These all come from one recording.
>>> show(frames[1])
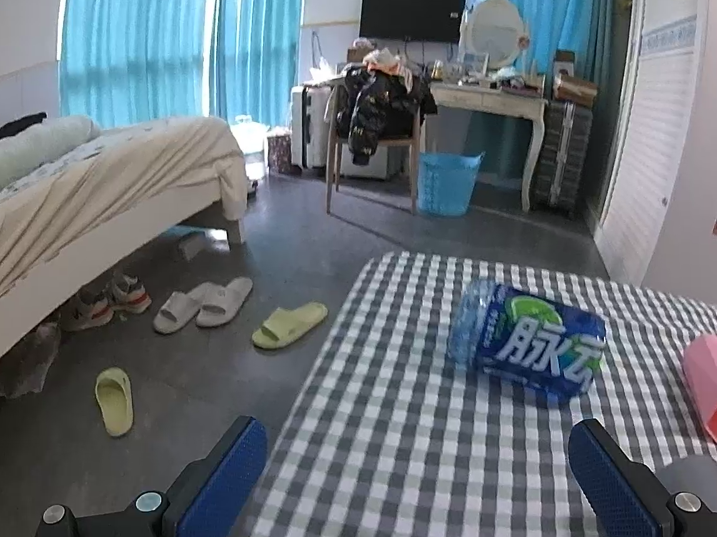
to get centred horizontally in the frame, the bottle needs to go left.
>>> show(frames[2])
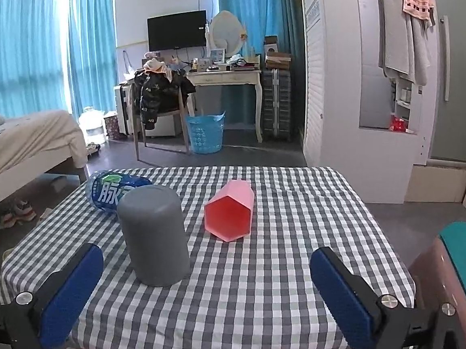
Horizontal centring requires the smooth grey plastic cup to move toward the right.
